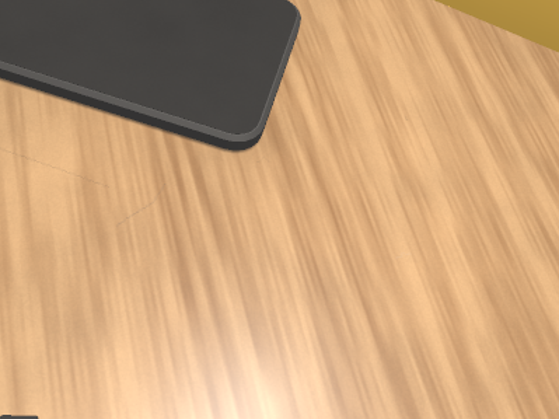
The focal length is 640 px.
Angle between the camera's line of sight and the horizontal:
57 deg
